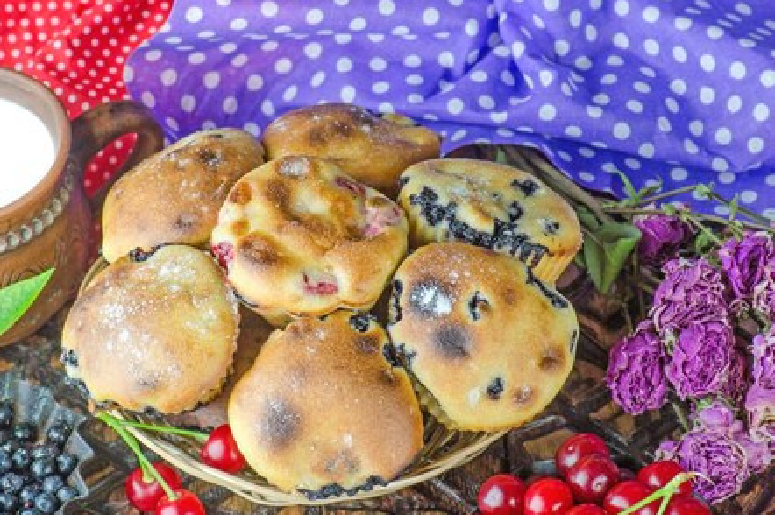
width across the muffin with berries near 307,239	6.7 centimeters
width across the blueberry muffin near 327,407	6.4 centimeters
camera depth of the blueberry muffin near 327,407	74.4 centimeters
